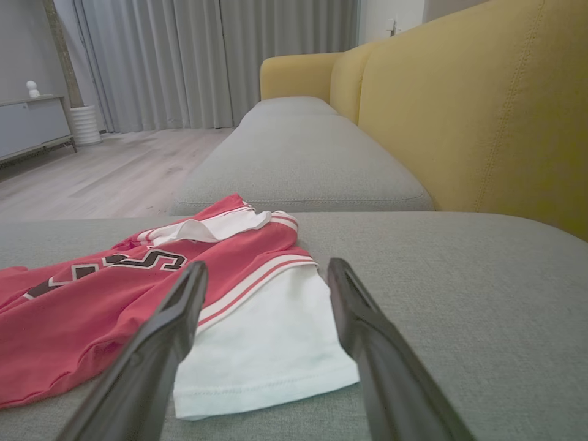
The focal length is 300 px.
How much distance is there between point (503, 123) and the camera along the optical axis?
0.52m

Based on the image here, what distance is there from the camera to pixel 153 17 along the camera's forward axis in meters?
3.15

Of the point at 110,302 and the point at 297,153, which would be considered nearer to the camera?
the point at 110,302

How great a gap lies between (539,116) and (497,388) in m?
0.47

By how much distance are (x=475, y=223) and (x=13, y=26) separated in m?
3.60

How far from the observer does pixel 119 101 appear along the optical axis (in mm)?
3451

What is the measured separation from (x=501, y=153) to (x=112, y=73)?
13.142ft

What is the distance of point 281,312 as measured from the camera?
0.762ft

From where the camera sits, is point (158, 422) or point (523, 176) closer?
point (158, 422)

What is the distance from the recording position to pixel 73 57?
9.896 feet

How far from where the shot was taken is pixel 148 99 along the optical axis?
11.379ft

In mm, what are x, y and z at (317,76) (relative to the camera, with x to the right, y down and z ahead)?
(186, -1176, 2594)

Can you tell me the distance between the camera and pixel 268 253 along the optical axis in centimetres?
27.9

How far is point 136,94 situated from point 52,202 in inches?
94.58

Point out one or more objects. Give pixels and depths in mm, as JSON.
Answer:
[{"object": "yellow backrest", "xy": [482, 110], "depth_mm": 548}, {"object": "white sleeve", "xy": [263, 343], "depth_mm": 206}]

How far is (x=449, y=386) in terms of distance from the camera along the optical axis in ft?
0.62

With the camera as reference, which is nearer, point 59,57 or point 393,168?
point 393,168

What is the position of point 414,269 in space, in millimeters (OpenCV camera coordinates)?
(114, 48, 297)
